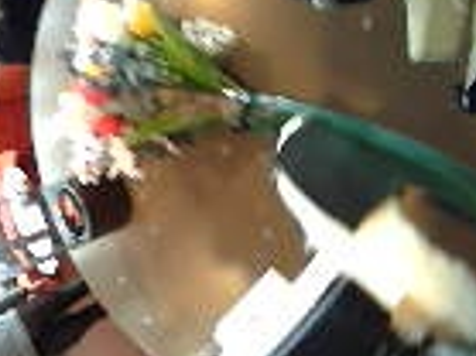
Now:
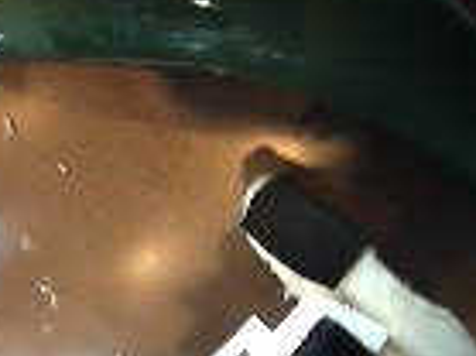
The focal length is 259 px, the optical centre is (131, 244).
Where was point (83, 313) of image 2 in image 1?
[289, 246]
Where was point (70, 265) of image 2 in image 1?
[289, 222]
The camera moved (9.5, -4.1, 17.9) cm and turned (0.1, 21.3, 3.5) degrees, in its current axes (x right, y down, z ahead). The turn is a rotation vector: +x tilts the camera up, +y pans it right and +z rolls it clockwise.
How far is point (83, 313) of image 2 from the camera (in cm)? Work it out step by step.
Match in image 1: (289, 246)
Lens distortion: too large to triangulate
Depth by eye ≈ 13.2 cm
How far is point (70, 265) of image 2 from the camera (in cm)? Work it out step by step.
Match in image 1: (289, 222)
Lens distortion: too large to triangulate
Depth by eye ≈ 12.1 cm
